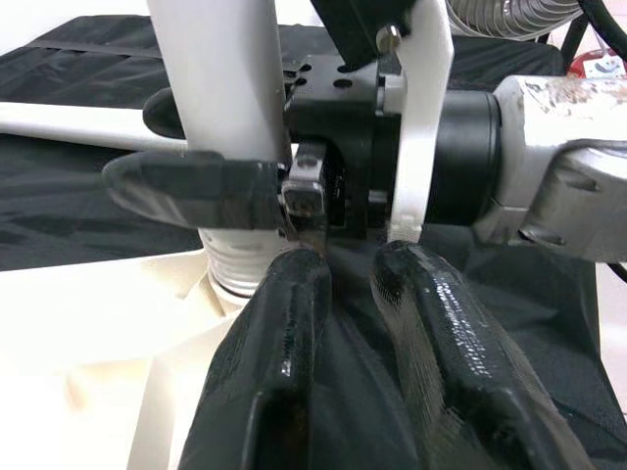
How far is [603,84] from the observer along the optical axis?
0.115m

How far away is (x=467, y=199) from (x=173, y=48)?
0.102 metres

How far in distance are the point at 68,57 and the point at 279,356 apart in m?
0.526

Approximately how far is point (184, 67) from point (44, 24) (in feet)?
1.640

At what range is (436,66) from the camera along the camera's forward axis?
98 millimetres

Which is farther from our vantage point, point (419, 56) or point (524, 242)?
point (524, 242)

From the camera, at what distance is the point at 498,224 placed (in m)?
0.131

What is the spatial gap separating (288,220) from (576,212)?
8.4 cm

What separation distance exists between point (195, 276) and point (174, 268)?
0.012 meters

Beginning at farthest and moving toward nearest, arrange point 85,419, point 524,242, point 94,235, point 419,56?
point 94,235 → point 85,419 → point 524,242 → point 419,56

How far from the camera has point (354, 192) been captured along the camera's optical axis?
128 millimetres

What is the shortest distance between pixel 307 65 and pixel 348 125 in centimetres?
3.3

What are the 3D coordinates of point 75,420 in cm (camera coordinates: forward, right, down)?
(18.6, -11.3, 8.8)

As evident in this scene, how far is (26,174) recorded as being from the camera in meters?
0.311

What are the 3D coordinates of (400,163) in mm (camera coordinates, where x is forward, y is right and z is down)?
(116, 24, -20)

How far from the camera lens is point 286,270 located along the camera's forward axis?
0.082m

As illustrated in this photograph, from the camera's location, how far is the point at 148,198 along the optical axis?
127 millimetres

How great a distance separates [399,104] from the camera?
11.7 centimetres

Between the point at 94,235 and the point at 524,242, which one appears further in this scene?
the point at 94,235

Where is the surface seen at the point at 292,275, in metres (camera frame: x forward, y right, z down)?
(0.079, -0.005, 0.008)

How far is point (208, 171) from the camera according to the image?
122mm

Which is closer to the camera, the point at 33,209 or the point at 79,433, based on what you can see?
the point at 79,433

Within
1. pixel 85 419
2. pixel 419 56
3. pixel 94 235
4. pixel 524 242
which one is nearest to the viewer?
pixel 419 56
